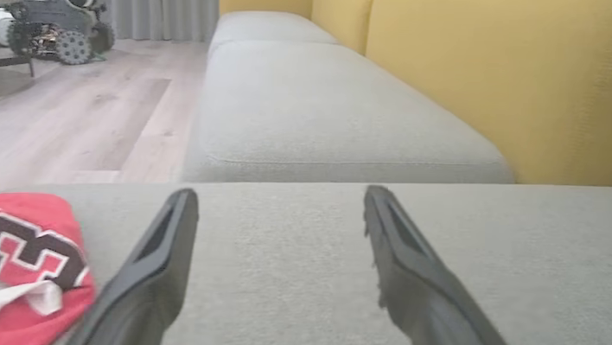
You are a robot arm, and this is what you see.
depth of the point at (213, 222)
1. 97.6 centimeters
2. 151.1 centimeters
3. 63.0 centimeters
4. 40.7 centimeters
4.
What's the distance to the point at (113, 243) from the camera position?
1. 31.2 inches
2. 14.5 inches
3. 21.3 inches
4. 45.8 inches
2.
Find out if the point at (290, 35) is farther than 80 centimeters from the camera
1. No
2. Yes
2.
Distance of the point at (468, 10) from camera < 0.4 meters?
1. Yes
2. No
2.
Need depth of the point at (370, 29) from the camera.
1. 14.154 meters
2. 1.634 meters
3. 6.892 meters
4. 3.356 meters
2.
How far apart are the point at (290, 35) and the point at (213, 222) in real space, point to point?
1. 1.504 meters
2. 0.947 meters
1.
